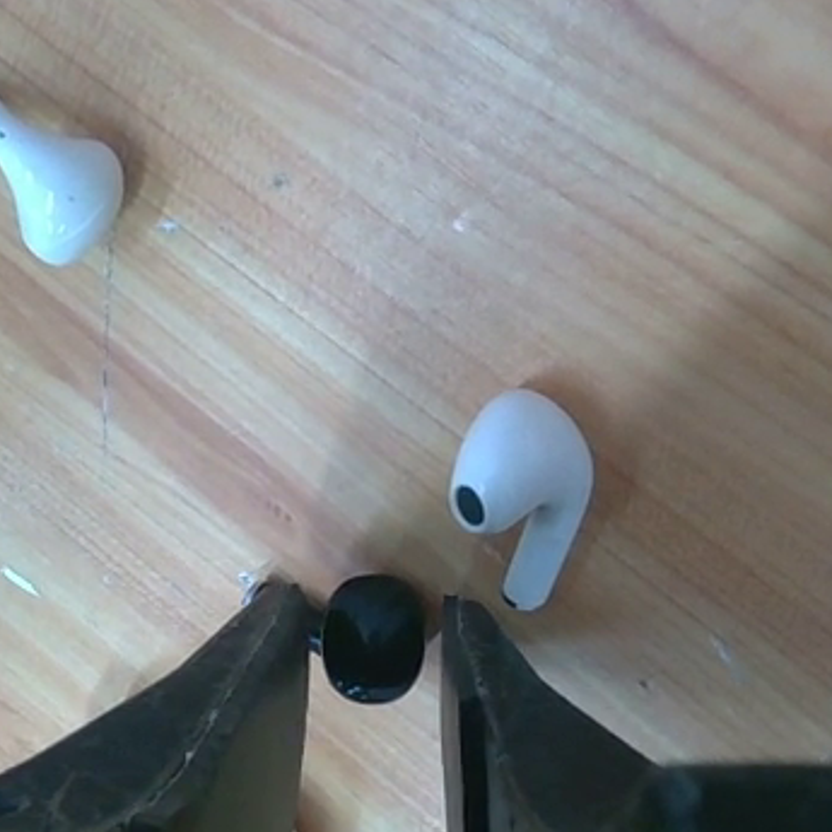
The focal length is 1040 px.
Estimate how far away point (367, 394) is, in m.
0.142
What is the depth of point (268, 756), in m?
0.112
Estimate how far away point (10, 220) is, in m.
0.157
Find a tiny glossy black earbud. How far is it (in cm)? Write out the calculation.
Location: (367, 640)
Endpoints: (368, 575), (368, 702)
Apparent size = 702 - 575 = 127 px
Physical size ≈ 1.8 cm
Depth = focal length * physical size / apparent size = 1040 * 1.8 / 127 = 14.7 cm
